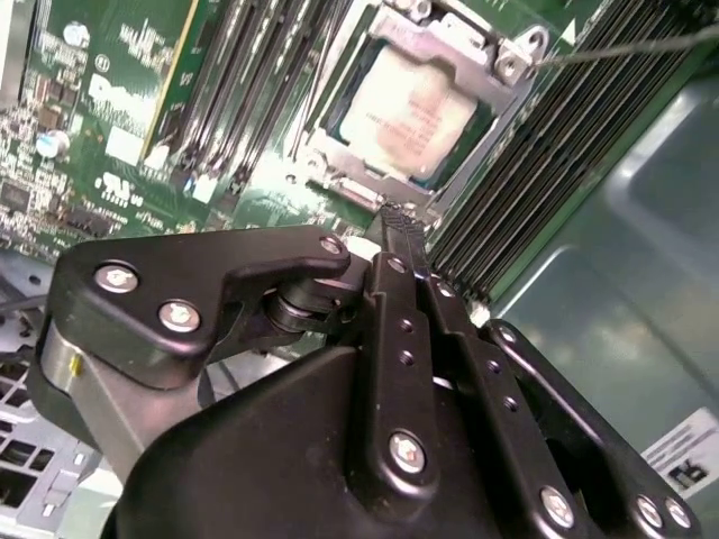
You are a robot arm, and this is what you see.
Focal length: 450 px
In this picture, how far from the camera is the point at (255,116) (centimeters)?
17.5
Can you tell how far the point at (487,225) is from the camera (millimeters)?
202
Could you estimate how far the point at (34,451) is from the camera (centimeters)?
20.4
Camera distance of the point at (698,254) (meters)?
0.144
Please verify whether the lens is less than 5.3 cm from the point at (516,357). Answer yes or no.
No.
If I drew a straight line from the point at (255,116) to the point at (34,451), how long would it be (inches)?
7.2
